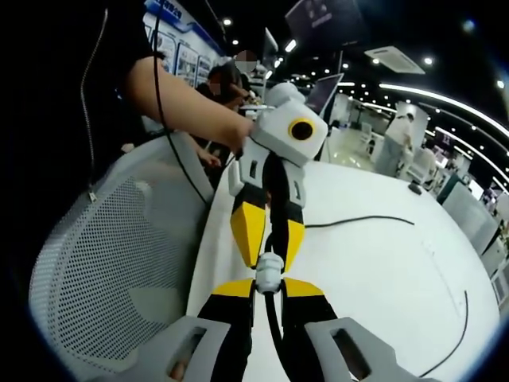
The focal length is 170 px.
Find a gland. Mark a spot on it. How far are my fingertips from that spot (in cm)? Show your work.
Where the fingertips would meet: at (265, 274), depth ≈ 12.5 cm
Gland: at (271, 273), depth ≈ 10.7 cm
Ahead = object depth - fingertip depth = 10.7 - 12.5 = -1.8 cm
Right of the fingertips ≈ 0.4 cm
Down from the fingertips ≈ -1.0 cm
Total distance = √(ahead² + right² + down²) = √((-1.8)² + 0.4² + (-1.0)²) = 2.1 cm
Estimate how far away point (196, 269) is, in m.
0.218
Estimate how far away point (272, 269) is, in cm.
11.0
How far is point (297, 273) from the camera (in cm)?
23.5
